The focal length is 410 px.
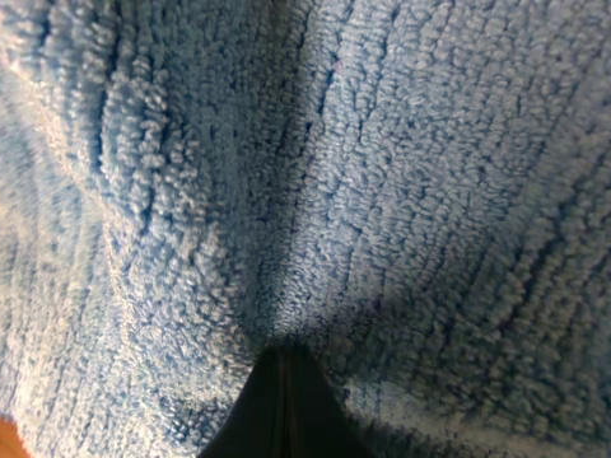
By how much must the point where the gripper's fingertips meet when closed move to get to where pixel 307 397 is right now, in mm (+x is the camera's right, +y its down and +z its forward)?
(6, -6, -24)

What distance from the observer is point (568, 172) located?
76 mm

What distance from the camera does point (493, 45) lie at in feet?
0.233

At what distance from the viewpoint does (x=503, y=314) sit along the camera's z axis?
8.3 cm

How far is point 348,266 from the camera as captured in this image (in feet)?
0.274

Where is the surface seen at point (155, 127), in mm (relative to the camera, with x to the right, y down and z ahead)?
(-29, -20, 79)

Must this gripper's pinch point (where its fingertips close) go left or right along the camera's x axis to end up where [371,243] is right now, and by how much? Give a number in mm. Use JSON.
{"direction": "right", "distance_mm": 18}

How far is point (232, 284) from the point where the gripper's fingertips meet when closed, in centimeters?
2.6

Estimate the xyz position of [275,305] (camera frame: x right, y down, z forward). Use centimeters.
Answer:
(-0.7, 1.7, 8.9)

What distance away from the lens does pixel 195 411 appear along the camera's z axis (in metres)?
0.096

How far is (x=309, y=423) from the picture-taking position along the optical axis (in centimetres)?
6.3

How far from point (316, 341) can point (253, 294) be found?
0.055 feet

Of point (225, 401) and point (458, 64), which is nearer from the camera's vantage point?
point (458, 64)

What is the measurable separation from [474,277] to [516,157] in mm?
24

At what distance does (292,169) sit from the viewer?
0.082 m

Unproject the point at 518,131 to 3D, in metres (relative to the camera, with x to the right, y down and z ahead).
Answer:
(0.037, -0.017, 0.075)

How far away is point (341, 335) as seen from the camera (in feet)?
0.289

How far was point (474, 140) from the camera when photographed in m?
0.075

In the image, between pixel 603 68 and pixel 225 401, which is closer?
pixel 603 68

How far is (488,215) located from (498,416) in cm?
4.2

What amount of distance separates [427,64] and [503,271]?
4.2 centimetres

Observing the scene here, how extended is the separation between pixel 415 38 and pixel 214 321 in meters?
0.068

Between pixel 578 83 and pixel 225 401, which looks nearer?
pixel 578 83
